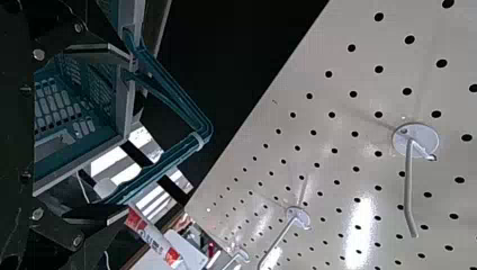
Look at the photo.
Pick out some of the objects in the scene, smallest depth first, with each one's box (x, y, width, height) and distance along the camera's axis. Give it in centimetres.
white metal hook: [393, 124, 46, 113]; 20.9 cm
white pegboard: [187, 0, 290, 270]; 26.5 cm
white metal hook: [258, 207, 52, 63]; 32.7 cm
red and white tube: [125, 207, 59, 62]; 38.6 cm
white metal hook: [222, 248, 28, 22]; 44.5 cm

